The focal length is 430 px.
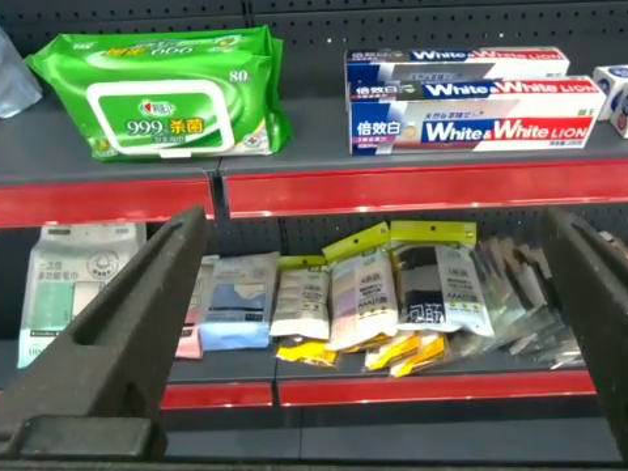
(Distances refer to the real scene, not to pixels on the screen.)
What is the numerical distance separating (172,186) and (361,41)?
1.151 ft

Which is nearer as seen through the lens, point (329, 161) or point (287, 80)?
point (329, 161)

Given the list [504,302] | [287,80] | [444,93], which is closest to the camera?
[444,93]

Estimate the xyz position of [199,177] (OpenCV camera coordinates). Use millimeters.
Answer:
(-110, -55, 417)

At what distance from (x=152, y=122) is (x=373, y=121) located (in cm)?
19.9

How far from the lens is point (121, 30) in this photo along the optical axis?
0.62 m

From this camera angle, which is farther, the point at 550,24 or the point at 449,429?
the point at 449,429

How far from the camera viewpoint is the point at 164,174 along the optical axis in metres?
0.42

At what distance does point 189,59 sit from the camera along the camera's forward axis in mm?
361

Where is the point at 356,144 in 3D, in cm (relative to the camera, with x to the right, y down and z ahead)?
(3.9, -8.6, 41.0)

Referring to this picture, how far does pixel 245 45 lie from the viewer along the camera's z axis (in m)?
0.37

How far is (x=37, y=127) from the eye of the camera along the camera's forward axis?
1.652 feet

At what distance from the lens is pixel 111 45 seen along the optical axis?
1.280 ft

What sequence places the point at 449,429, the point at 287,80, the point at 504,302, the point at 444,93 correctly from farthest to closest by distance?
1. the point at 449,429
2. the point at 504,302
3. the point at 287,80
4. the point at 444,93

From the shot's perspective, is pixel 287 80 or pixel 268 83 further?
pixel 287 80

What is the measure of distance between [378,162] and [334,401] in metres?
0.45

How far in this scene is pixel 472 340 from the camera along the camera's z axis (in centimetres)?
65.7

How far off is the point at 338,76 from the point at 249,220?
0.35 meters

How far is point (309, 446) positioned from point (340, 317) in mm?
404

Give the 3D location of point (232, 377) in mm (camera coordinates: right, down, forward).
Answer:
(-136, 235, 716)

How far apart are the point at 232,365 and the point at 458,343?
37.2cm

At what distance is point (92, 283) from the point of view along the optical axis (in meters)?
0.75

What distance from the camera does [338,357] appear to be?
0.72m
